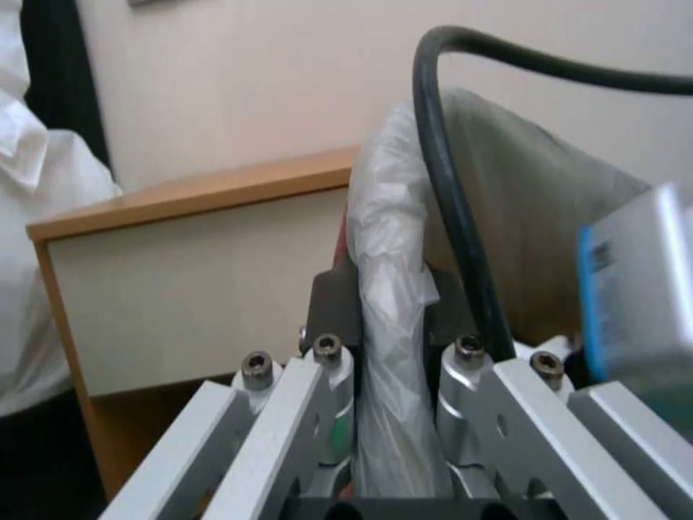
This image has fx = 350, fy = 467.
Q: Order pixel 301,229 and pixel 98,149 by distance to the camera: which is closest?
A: pixel 301,229
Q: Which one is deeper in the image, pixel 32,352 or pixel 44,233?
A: pixel 32,352
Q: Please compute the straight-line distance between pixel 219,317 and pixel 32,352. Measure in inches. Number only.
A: 9.3
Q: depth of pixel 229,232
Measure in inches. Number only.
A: 14.7
